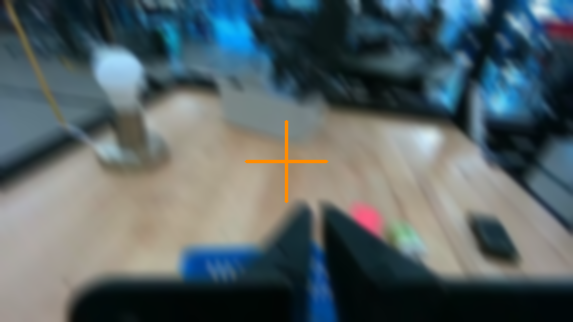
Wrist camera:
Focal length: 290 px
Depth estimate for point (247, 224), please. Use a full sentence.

The camera is separated from point (247, 224) by 34.1 cm.

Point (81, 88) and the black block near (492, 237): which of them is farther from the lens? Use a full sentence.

Comparing how far point (81, 88) and the black block near (492, 237) are from the camera, the farther is point (81, 88).

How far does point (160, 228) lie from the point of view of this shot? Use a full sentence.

Measured from the camera, point (160, 228) is 31.9 cm away.

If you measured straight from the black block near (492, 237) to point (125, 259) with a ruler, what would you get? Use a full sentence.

Going straight from the black block near (492, 237) to point (125, 259) covers 40.2 cm.

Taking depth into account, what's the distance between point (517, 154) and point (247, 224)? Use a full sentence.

The estimated distance from point (247, 224) to point (517, 154) is 77.6 cm.

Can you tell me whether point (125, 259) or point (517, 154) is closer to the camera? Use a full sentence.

Point (125, 259) and point (517, 154) differ in depth, and the closer of them is point (125, 259).

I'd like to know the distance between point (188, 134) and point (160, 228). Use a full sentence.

The direct distance between point (188, 134) and point (160, 228) works out to 24.9 cm.

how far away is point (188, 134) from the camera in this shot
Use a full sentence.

Point (188, 134) appears at a camera distance of 53.0 cm.

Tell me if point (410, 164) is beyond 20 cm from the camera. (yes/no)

yes

